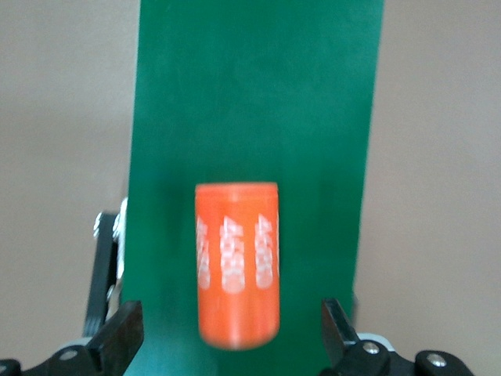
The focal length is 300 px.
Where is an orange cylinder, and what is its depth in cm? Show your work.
Pixel: (237, 213)
Edges: (236, 183), (239, 349)
Size in pixels = √((239 − 236)² + (349 − 183)²) = 166 px
True size ≈ 8.5 cm
Depth = focal length × true size / size in pixels = 300 × 8.5 / 166 = 15.4 cm
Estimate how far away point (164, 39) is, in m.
0.180
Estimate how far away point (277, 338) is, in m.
0.202
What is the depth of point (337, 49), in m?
0.190
